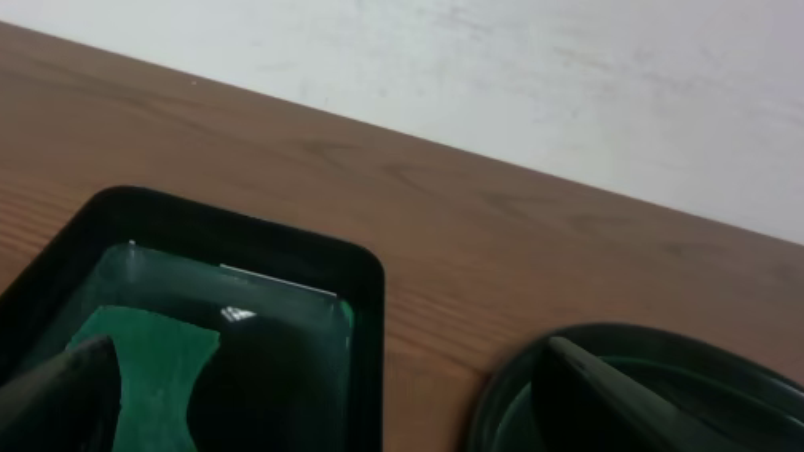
The side offset from the fingertips to the green sponge located at <166, 347> works out to 85 millimeters left.
To be level with the green sponge located at <166, 347>, the gripper must still advance 137 millimeters.
